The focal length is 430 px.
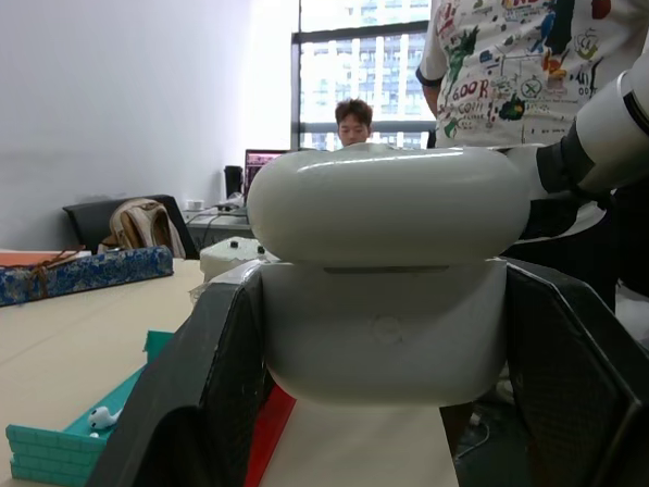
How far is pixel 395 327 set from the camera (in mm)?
86

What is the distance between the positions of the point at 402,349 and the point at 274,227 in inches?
1.38

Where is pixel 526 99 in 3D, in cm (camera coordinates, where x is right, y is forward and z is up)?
(34.5, 72.2, 24.7)

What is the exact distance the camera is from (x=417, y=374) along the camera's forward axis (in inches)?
3.29

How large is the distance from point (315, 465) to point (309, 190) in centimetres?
25.2

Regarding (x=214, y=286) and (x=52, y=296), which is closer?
(x=214, y=286)

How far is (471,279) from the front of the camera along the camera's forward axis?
0.278 feet

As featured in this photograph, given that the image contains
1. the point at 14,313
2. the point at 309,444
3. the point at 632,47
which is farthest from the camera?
the point at 632,47

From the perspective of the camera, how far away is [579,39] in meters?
0.674

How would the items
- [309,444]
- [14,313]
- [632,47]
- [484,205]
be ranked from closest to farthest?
1. [484,205]
2. [309,444]
3. [14,313]
4. [632,47]

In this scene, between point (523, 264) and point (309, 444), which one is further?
point (309, 444)

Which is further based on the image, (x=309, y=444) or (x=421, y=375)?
(x=309, y=444)

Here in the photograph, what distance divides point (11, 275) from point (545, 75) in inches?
34.22

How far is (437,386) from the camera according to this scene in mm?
83

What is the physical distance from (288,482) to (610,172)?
0.302m

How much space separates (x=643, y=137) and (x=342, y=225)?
0.939 ft

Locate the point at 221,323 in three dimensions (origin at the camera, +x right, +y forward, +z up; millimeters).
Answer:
(-17, 70, -13)

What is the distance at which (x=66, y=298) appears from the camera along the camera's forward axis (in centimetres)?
60.8

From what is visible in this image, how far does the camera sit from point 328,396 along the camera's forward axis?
88 mm

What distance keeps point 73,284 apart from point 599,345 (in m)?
0.704

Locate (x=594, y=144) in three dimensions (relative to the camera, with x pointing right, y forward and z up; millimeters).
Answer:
(190, 296, 70)

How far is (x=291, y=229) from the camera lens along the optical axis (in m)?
0.077

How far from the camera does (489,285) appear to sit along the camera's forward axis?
85 millimetres
